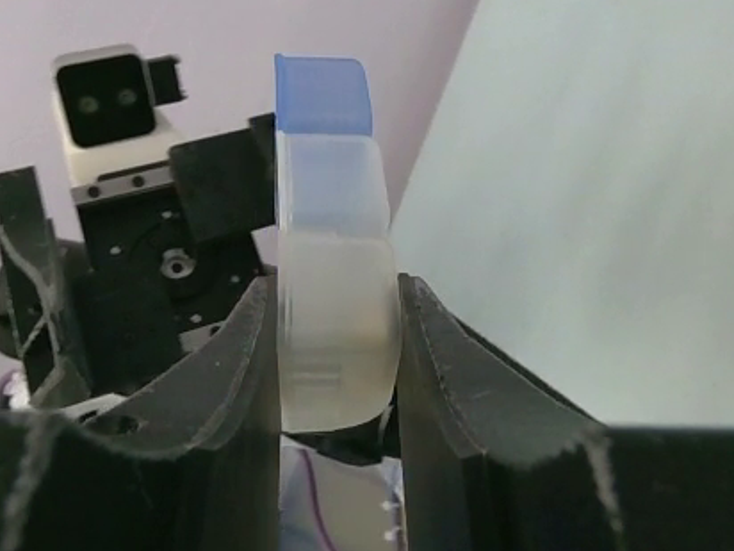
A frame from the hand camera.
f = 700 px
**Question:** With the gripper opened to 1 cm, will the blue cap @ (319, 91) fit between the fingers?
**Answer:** no

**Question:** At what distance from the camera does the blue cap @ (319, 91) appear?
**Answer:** 16.9 cm

